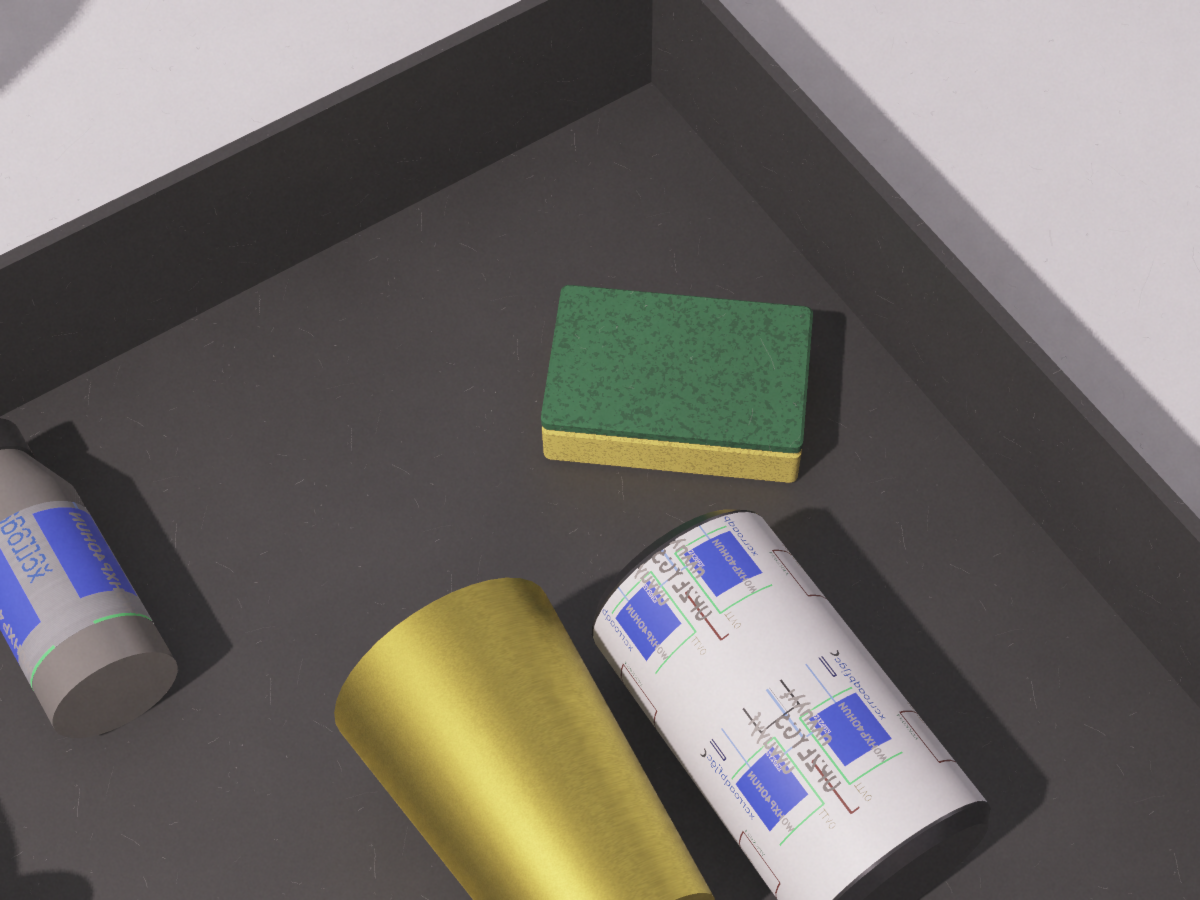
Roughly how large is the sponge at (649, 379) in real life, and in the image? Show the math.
Physical size ≈ 8.8 cm
Opposite edges: (548, 370), (806, 395)
Apparent size = sqrt((806 - 548)^2 + (395 - 370)^2) = 259 px
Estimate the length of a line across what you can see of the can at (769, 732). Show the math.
Physical size ≈ 6.4 cm
Opposite edges: (699, 788), (869, 654)
Apparent size = sqrt((869 - 699)^2 + (788 - 654)^2) = 216 px
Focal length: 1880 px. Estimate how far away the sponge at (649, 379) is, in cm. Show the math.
Depth = focal length * physical size / apparent size = 1880 * 8.8 / 259 = 63.9 cm
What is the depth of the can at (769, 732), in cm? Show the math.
Depth = focal length * physical size / apparent size = 1880 * 6.4 / 216 = 55.7 cm
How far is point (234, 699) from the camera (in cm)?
61.4
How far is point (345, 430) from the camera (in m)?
0.665
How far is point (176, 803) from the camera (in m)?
0.597
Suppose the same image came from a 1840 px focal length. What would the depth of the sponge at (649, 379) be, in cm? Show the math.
Depth = focal length * physical size / apparent size = 1840 * 8.8 / 259 = 62.5 cm
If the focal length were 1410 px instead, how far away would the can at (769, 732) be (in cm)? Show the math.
Depth = focal length * physical size / apparent size = 1410 * 6.4 / 216 = 41.8 cm
